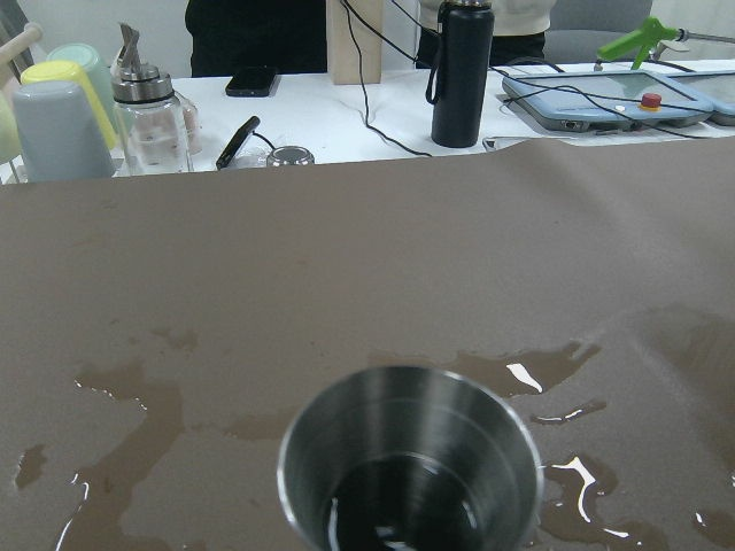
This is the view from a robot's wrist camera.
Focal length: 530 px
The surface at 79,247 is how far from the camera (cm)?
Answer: Close to 36.2 centimetres.
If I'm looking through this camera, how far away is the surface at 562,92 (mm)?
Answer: Looks like 915 millimetres.
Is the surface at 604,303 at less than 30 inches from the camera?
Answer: Yes.
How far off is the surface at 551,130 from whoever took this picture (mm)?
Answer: 853 millimetres.
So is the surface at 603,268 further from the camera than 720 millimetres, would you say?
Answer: No.
